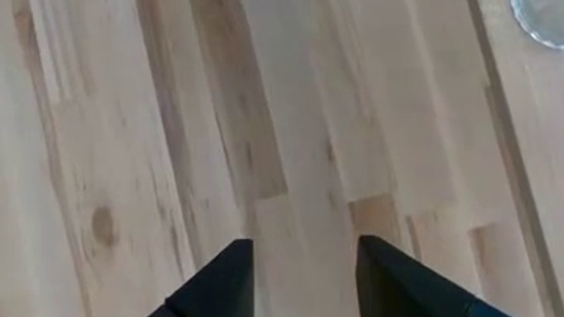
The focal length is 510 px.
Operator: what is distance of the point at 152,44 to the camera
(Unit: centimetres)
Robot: Estimated at 42 cm.
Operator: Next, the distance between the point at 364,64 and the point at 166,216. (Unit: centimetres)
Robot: Roughly 21 cm.
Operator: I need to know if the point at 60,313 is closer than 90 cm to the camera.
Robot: yes
